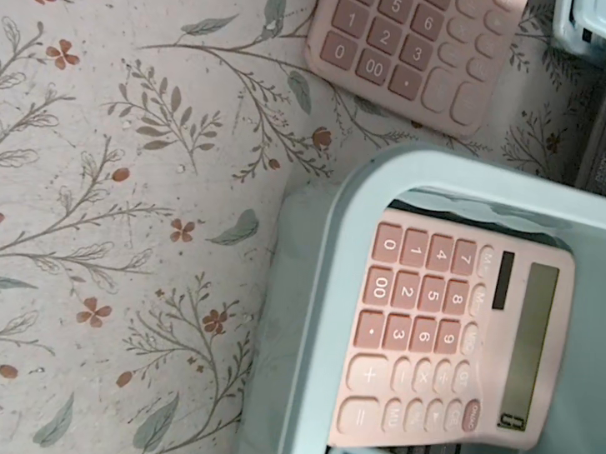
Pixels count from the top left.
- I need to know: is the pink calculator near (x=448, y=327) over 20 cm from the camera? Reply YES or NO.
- YES.
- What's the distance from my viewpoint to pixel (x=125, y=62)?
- Roughly 28.5 cm.
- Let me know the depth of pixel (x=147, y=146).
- Roughly 29.3 cm.
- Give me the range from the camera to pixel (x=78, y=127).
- Roughly 28.3 cm.
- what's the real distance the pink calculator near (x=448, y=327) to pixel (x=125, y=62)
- Roughly 20.6 cm.
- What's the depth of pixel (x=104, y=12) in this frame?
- Roughly 27.9 cm.
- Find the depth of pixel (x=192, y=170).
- Roughly 30.1 cm.
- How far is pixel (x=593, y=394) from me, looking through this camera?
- Roughly 29.8 cm.
